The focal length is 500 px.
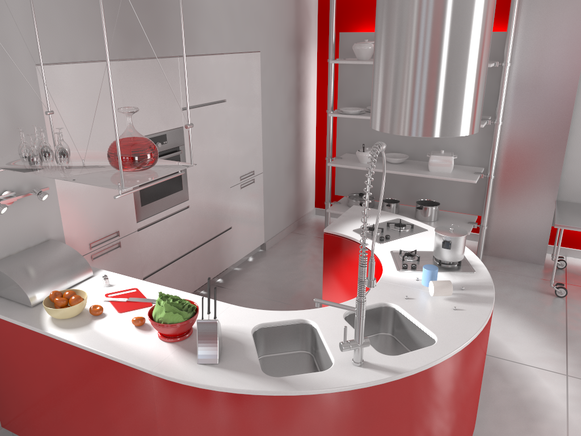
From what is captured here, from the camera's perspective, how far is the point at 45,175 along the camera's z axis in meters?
2.12

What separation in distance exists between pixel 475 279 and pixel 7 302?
2.53m

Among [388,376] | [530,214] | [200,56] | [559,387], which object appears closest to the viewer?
[388,376]

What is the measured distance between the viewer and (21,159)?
7.65ft

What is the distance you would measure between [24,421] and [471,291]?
251 centimetres

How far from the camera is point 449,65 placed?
2.62m

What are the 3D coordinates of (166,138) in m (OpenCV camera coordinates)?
(-0.92, -0.59, 3.74)

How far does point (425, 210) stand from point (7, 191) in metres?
3.69

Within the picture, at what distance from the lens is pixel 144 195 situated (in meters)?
3.62

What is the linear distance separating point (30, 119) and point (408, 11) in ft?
6.86

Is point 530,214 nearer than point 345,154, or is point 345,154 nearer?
point 530,214

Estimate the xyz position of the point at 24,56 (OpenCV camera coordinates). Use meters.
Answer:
(-1.40, -0.85, 2.64)

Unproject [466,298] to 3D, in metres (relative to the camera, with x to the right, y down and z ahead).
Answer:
(0.92, 0.42, 2.64)

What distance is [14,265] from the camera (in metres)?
2.64

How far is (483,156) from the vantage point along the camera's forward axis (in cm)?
505

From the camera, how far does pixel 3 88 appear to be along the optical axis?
8.43 ft

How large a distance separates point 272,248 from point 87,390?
3.24 metres

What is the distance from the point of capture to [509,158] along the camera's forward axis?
488 centimetres

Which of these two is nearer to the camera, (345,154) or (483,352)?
(483,352)

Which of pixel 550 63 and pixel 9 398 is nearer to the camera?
pixel 9 398

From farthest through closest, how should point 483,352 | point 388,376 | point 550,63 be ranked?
point 550,63
point 483,352
point 388,376

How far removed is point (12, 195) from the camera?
2.69 metres

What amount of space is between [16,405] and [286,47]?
3954 millimetres
